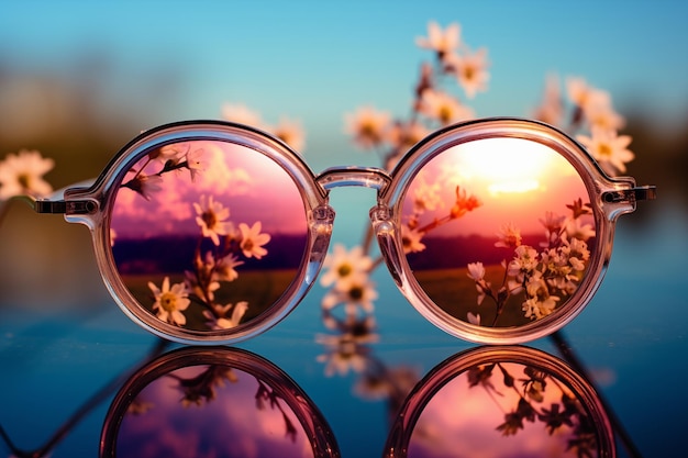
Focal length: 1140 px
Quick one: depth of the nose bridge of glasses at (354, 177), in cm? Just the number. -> 26.6
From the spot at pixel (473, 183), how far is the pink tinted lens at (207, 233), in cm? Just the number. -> 6.2
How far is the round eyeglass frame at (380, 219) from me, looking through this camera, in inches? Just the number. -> 10.5
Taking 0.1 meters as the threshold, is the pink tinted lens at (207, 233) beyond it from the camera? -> yes
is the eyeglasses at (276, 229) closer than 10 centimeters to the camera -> no
